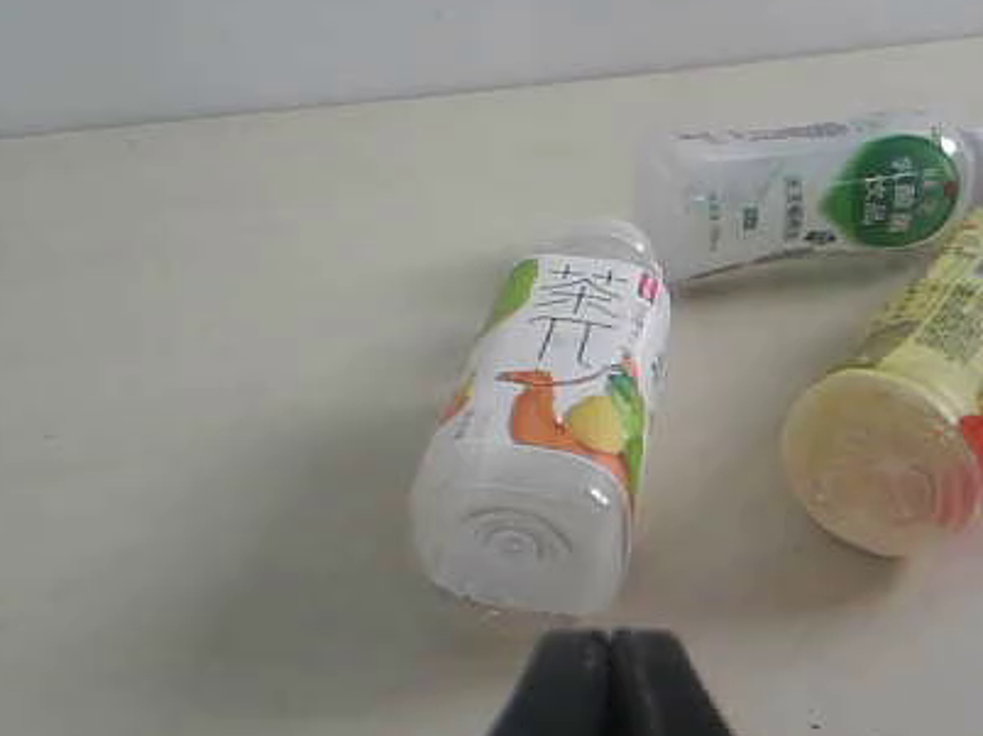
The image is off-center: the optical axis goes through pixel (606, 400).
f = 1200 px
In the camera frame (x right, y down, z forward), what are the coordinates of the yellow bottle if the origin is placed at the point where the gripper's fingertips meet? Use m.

0.085, -0.018, 0.253

